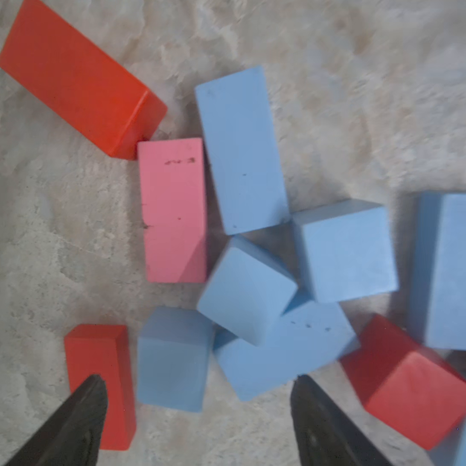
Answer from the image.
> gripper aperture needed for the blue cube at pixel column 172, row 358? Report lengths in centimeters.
~3.0 cm
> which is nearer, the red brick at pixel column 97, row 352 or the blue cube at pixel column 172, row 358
The blue cube
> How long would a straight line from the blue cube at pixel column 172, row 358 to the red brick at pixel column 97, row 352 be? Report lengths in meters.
~0.044 m
